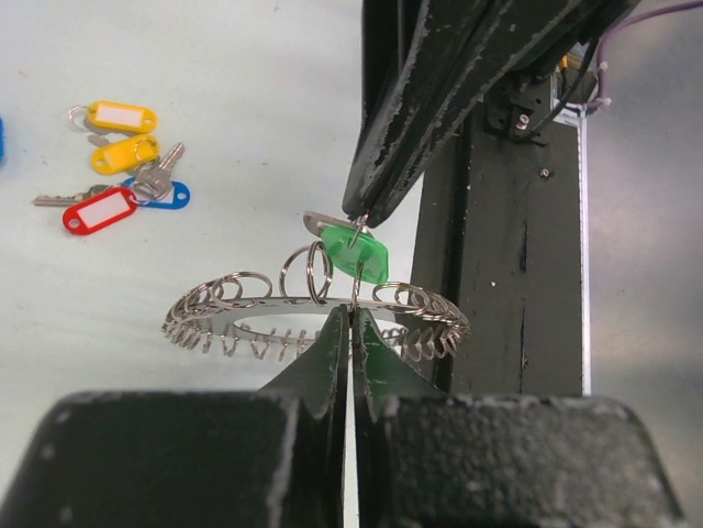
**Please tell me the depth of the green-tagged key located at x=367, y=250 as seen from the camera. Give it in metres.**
0.141 m

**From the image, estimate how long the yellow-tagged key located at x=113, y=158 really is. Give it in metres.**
0.049 m

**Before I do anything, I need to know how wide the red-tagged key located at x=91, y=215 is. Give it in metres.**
0.021 m

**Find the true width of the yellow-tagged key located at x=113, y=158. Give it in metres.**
0.022 m

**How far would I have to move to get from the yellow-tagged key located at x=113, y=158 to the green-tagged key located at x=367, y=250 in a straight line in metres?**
0.259 m

